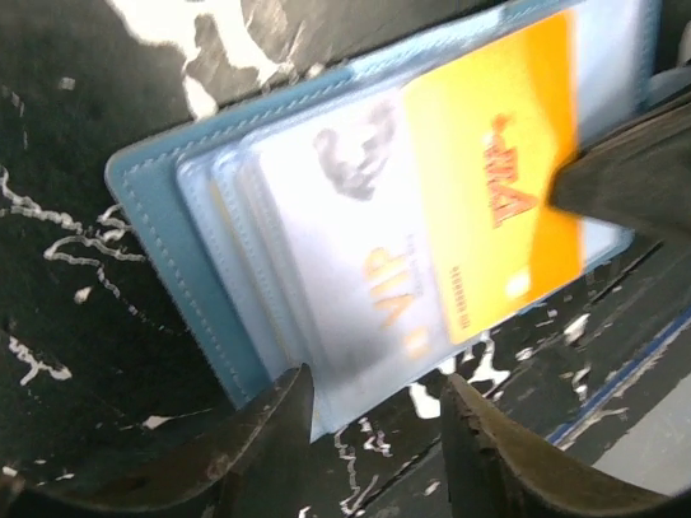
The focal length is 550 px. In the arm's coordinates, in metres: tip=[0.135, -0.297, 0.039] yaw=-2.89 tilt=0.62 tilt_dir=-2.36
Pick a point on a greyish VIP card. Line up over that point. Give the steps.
Greyish VIP card: at (360, 267)
Where the gripper would land: (351, 354)
Error right in the picture: about 0.004 m
Error up in the picture: about 0.027 m
Picture right, in the arm's axes = (cos(yaw), sin(yaw)) = (cos(-2.89), sin(-2.89)) = (-0.969, -0.249)
Picture up, in the arm's axes = (-sin(yaw), cos(yaw)) = (0.249, -0.969)
Move = error right * picture right + error up * picture up = 0.004 * (-0.969, -0.249) + 0.027 * (0.249, -0.969) = (0.003, -0.027) m
Target = tip + move = (0.135, -0.297) + (0.003, -0.027) = (0.138, -0.324) m
Length of the move = sqrt(0.003^2 + (-0.027)^2) = 0.027 m
Lined up before moving (within 0.02 m)? 0.027 >= 0.02, so no
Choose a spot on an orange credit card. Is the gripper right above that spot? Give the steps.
Orange credit card: at (488, 178)
Where the gripper would land: (351, 354)
Error right in the picture: about 0.044 m
Error up in the picture: about 0.044 m
Picture right, in the arm's axes = (cos(yaw), sin(yaw)) = (cos(-2.89), sin(-2.89)) = (-0.969, -0.249)
Picture up, in the arm's axes = (-sin(yaw), cos(yaw)) = (0.249, -0.969)
Move = error right * picture right + error up * picture up = 0.044 * (-0.969, -0.249) + 0.044 * (0.249, -0.969) = (-0.032, -0.054) m
Target = tip + move = (0.135, -0.297) + (-0.032, -0.054) = (0.103, -0.351) m
Length of the move = sqrt((-0.032)^2 + (-0.054)^2) = 0.063 m
Lined up (within 0.02 m)? 0.063 >= 0.02, so no
